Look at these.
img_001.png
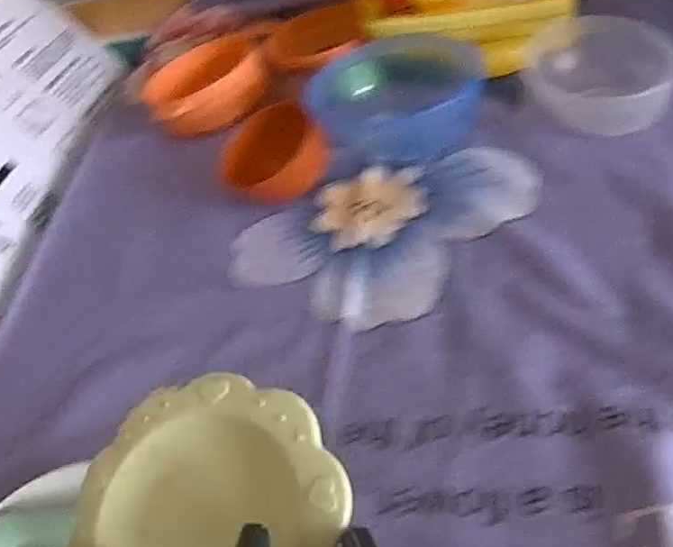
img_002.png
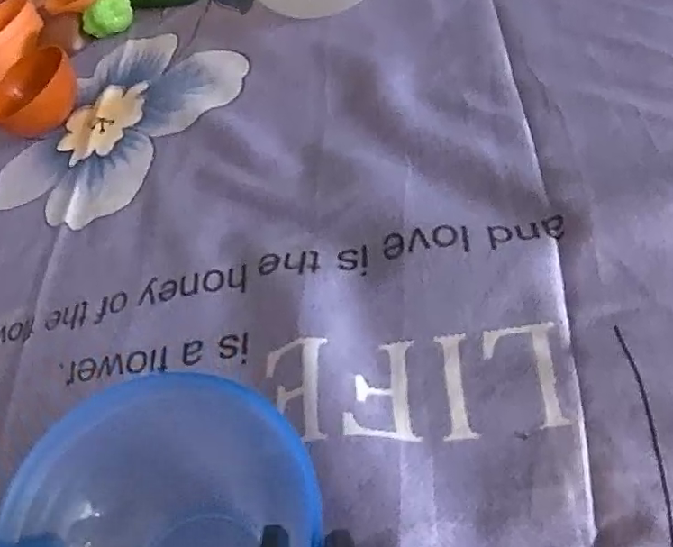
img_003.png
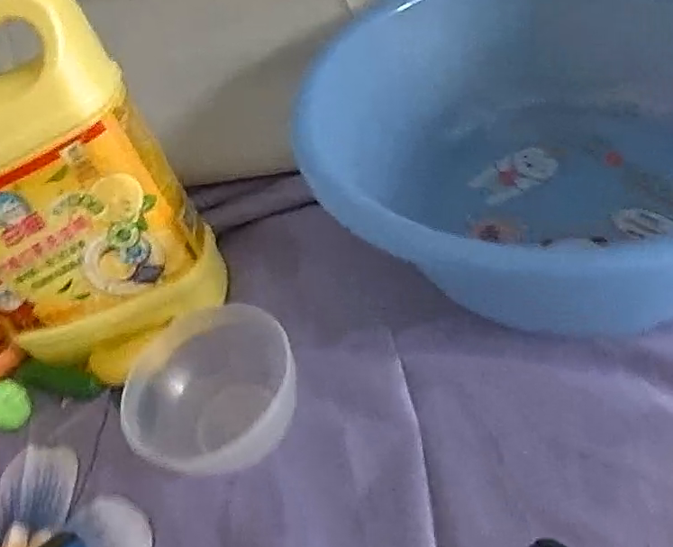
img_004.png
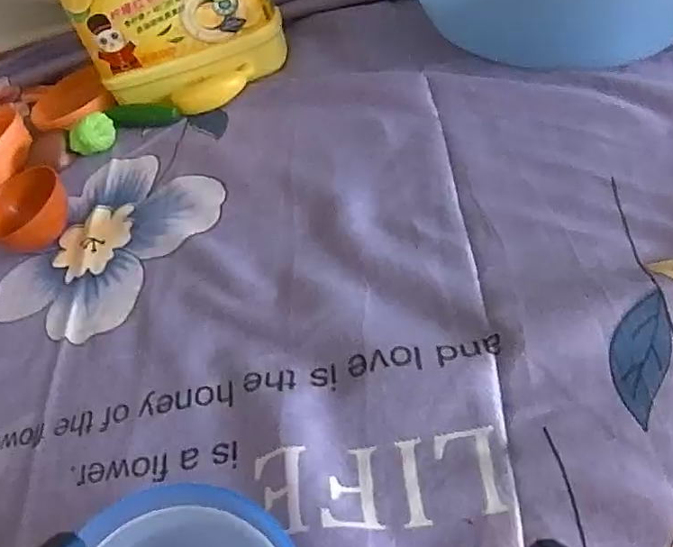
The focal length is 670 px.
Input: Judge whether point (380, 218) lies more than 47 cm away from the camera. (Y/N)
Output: N
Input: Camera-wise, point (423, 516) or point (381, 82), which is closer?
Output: Point (423, 516)
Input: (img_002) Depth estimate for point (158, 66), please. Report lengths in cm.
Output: Approximately 40.4 cm
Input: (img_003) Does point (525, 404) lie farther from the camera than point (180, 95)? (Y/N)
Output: N
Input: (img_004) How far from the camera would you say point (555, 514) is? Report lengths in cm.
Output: Approximately 23.2 cm
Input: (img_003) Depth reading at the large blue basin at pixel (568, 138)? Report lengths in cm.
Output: Approximately 40.9 cm
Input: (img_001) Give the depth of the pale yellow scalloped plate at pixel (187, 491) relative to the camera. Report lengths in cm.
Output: Approximately 17.0 cm
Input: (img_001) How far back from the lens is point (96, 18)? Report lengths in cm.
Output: Approximately 66.5 cm
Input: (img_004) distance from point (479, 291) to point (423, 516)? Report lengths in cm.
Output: Approximately 11.3 cm
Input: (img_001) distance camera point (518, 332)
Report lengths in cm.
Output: Approximately 29.0 cm
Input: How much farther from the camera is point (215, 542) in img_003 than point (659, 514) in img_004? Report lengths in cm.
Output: 7.5 cm
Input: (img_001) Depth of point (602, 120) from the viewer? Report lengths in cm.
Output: Approximately 34.8 cm
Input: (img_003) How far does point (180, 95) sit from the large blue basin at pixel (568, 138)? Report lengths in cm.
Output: Approximately 25.8 cm
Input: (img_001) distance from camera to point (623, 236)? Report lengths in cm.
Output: Approximately 30.9 cm
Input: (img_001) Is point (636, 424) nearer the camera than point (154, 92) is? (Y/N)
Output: Y
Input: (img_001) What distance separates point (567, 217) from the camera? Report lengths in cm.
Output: Approximately 32.9 cm
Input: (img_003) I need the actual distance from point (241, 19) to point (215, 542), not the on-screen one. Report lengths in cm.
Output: Approximately 32.8 cm
